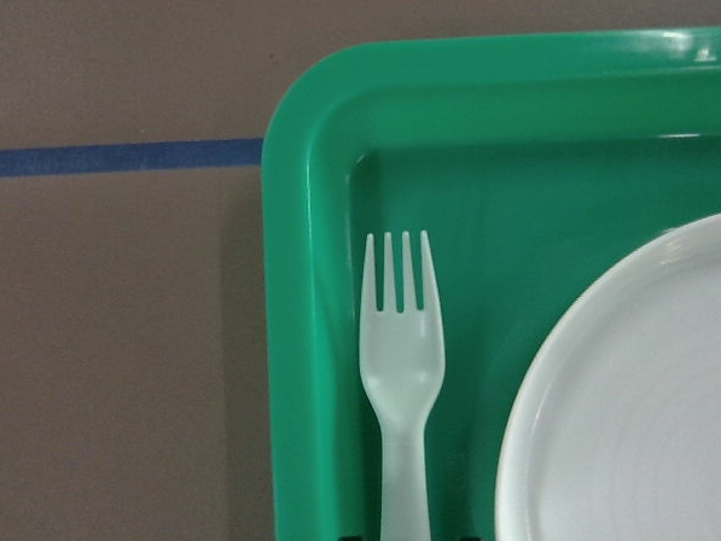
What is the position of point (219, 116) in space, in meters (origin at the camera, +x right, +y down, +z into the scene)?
(-0.050, -0.054, 0.198)

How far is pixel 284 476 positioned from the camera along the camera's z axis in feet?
0.52

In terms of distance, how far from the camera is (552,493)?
0.585ft

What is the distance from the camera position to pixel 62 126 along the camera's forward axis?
7.85 inches

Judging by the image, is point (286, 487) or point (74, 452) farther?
point (74, 452)

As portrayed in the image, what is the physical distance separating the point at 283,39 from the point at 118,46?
2.30 inches

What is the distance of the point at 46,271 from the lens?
7.71 inches

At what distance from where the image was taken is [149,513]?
0.622 feet

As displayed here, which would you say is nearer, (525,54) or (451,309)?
(525,54)

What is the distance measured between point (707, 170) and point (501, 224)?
0.07m

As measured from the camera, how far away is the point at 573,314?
0.17 meters

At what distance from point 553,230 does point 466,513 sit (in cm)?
9.9

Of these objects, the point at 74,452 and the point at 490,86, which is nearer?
the point at 490,86

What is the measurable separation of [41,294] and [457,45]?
6.29 inches

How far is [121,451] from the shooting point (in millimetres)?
191

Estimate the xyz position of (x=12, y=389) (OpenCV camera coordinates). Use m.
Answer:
(-0.119, 0.041, 0.193)

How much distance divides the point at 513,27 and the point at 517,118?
1.61 inches

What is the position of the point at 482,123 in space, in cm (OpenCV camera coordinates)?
(4.0, -4.8, 18.4)

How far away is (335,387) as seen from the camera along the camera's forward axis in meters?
0.17

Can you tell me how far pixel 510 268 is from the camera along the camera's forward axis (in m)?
0.19

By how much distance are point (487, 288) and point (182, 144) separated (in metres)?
0.12
